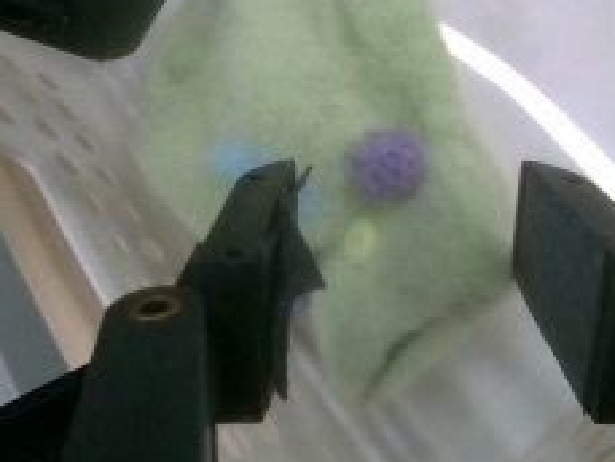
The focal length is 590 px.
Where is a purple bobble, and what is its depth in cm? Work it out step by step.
Pixel: (388, 157)
Opposite edges: (347, 165), (425, 165)
Size in the image = 425 - 347 = 78 px
Physical size ~ 1.7 cm
Depth = focal length * physical size / size in the image = 590 * 1.7 / 78 = 12.9 cm
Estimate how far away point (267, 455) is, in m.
0.138
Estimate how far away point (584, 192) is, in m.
0.087
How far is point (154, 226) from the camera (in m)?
0.185
